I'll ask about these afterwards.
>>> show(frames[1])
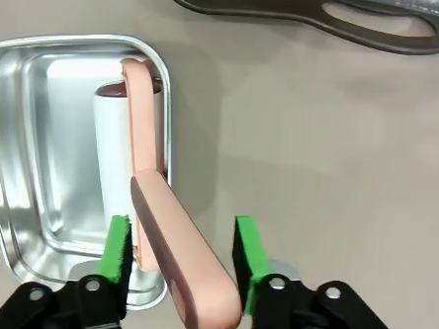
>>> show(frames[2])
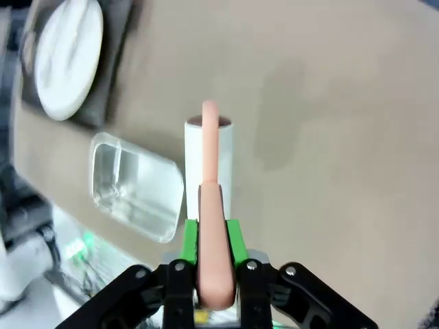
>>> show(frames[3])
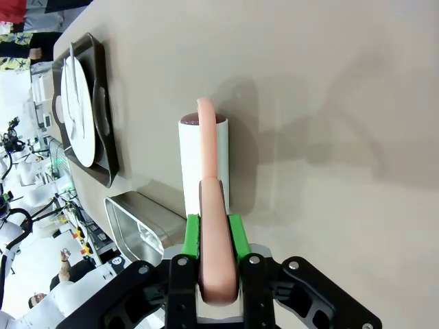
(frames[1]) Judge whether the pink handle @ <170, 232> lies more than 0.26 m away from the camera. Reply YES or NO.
NO

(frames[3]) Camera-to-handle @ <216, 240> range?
0.131 m

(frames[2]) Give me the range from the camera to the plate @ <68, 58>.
0.432 m

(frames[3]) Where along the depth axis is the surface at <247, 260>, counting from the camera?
0.114 m

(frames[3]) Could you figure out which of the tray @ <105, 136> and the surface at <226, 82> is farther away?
the tray @ <105, 136>

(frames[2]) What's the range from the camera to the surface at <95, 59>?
0.390 m

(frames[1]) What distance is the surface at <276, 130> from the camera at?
0.246 m

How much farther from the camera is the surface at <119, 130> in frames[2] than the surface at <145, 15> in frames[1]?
0.213 m

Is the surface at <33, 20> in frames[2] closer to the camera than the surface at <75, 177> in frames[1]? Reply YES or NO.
NO

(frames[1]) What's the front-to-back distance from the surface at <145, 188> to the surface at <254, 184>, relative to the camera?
0.089 m

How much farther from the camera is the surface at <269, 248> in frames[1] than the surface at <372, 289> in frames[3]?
0.110 m

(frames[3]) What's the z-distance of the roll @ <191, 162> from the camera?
0.212 m

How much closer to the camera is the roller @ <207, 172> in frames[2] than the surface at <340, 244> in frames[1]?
0.088 m

